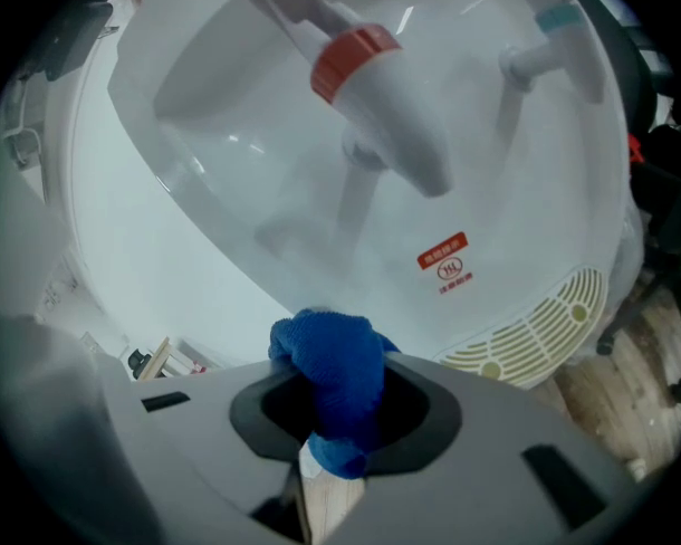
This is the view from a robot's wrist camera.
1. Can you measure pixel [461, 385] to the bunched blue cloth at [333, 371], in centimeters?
5.7 cm
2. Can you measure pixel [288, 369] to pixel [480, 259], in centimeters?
14.3 cm
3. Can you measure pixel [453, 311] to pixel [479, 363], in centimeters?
6.9 cm
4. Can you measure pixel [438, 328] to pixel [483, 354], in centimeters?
6.2 cm
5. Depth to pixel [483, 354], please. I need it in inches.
5.1 in
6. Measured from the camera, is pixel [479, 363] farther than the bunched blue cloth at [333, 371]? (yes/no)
Yes
